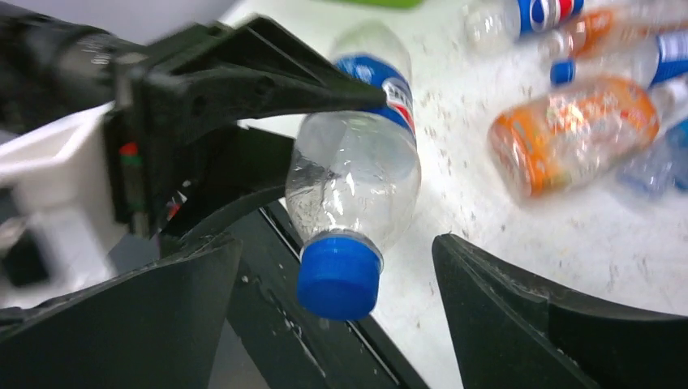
1. Is it untrue that the cap at [337, 284] is not right of the orange bottle at [560, 138]?
No
2. If you ran a tape measure from the lens to each object, which of the cap at [337, 284] or the orange bottle at [560, 138] would give the smaller reading?
The cap
3. Which sideways nudge to the cap at [337, 284] is the risky one with the orange bottle at [560, 138] nearby, left or right from the camera's view?
Right
